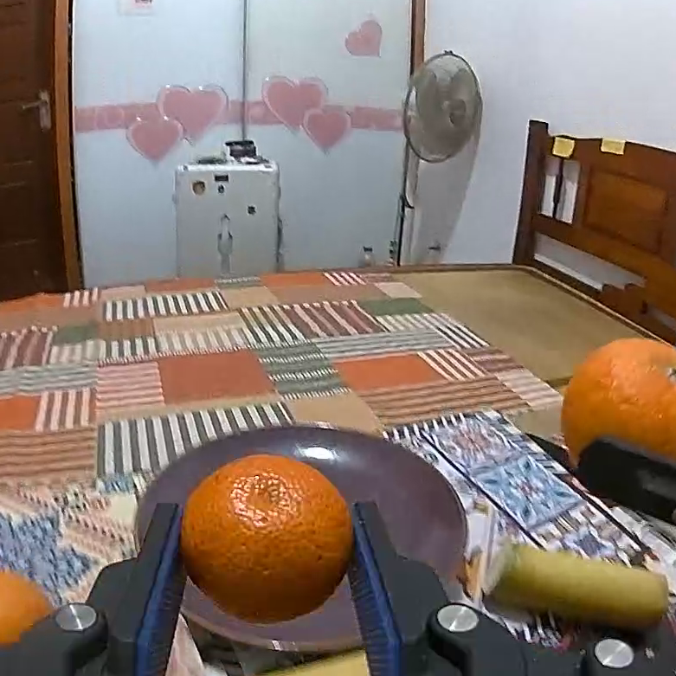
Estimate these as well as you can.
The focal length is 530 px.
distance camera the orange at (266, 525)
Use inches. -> approx. 4in
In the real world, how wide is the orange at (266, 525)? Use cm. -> approx. 4cm
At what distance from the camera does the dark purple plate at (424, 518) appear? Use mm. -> approx. 312mm
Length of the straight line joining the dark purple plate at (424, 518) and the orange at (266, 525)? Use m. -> approx. 0.24m
